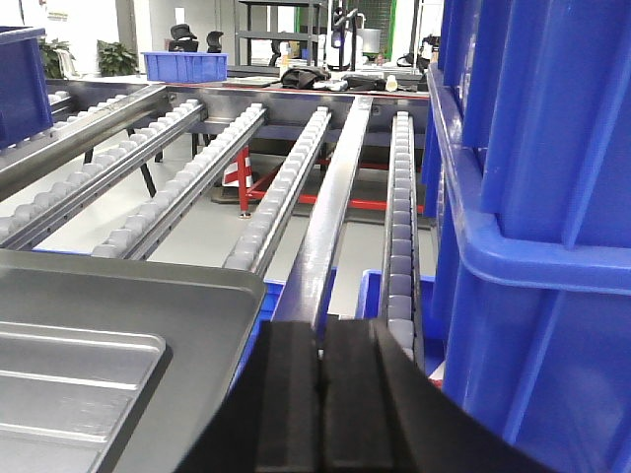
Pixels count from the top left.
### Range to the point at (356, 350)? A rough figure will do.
I'd estimate 4 in.

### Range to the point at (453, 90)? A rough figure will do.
I'd estimate 21 in.

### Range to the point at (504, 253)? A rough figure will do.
I'd estimate 9 in.

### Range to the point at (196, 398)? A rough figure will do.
I'd estimate 12 in.

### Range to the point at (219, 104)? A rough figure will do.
I'd estimate 45 in.

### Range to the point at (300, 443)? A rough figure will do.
I'd estimate 3 in.

